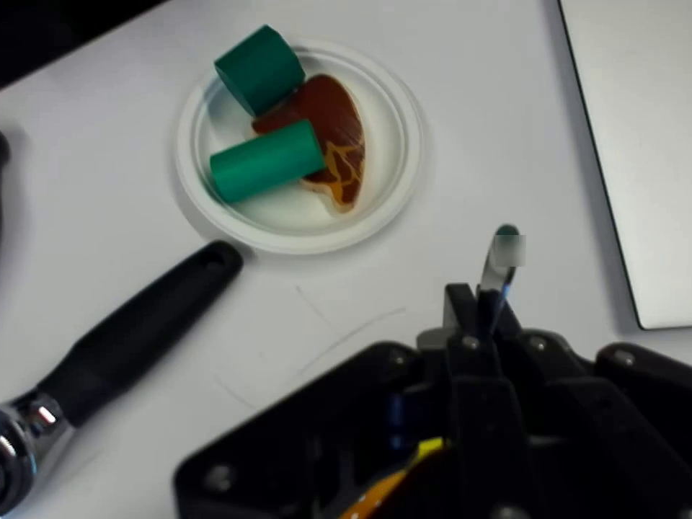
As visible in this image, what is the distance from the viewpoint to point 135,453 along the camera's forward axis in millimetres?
281

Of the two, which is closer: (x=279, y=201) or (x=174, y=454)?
(x=174, y=454)

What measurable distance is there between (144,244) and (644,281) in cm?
30.0

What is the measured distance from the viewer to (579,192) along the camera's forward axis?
1.130 feet

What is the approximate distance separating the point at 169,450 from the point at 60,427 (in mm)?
53

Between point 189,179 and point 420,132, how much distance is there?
0.146m

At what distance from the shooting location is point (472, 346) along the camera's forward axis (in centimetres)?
12.5

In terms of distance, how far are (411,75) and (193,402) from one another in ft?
0.831

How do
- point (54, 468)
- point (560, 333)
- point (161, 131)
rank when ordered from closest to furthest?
point (54, 468) → point (560, 333) → point (161, 131)

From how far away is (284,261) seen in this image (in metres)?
0.319

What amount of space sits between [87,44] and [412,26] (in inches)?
8.69

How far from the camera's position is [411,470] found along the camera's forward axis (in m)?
0.091

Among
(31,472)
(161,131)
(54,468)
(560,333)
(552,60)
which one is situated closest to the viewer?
(31,472)

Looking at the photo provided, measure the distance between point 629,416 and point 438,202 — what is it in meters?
0.254

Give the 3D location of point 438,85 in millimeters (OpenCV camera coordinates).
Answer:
(64, -121, 364)

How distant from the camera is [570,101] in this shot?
0.365m

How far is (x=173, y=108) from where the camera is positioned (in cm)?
34.9

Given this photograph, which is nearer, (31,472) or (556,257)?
(31,472)

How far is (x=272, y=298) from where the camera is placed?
1.022 ft

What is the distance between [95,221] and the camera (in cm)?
32.2

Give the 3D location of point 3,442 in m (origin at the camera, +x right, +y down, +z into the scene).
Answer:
(-0.156, 0.084, 0.252)

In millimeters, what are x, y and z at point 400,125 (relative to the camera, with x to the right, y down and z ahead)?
(35, -87, 341)
